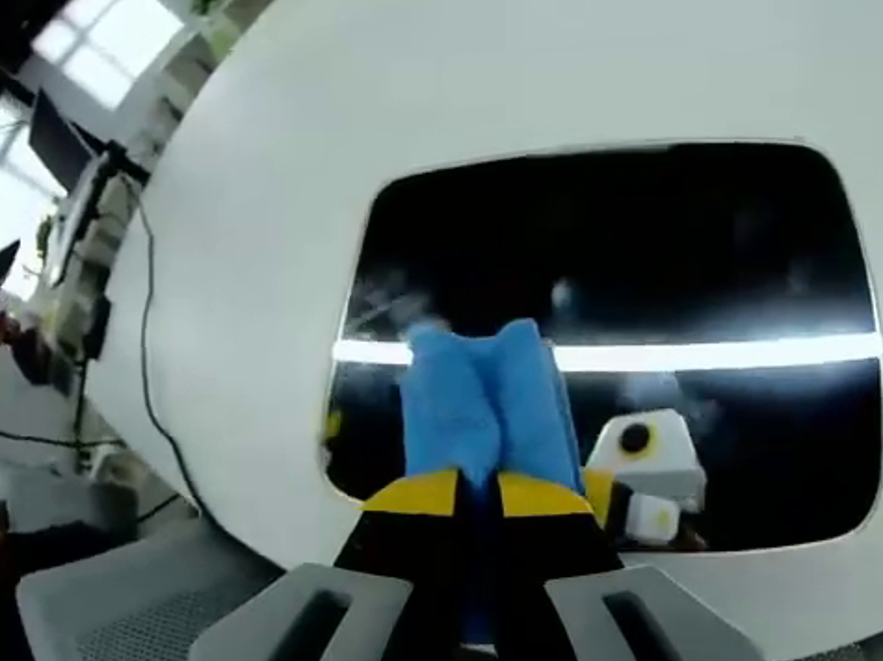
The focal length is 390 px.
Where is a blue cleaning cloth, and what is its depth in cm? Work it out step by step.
Location: (484, 398)
Endpoints: (404, 414), (565, 404)
Apparent size = √((565 - 404)² + (414 - 404)²) = 161 px
True size ≈ 5.1 cm
Distance from the camera = focal length · true size / apparent size = 390 · 5.1 / 161 = 12.4 cm
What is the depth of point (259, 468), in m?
0.178
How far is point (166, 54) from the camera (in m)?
2.952
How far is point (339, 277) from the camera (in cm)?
19.9
